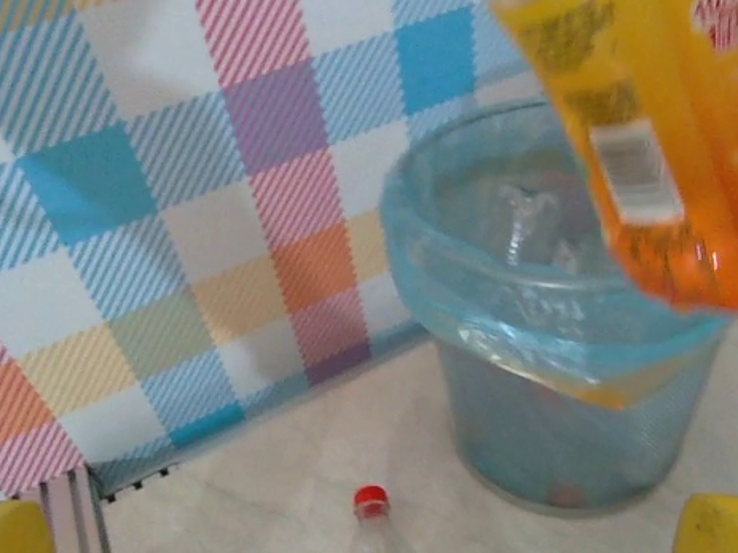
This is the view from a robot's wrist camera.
**Question:** If a hook dragged the orange bottle at pixel (662, 118) horizontally until it lined up with the picture's centre, would it move left or right?
A: right
B: left
**Answer:** B

**Question:** Should a centred tool travel towards or away from the left side of the frame to grab the bin at pixel (550, 421)?
A: towards
B: away from
**Answer:** B

**Question:** Would you be wrong to say the orange bottle at pixel (662, 118) is in neither the centre nor the right of the picture?
A: yes
B: no
**Answer:** A

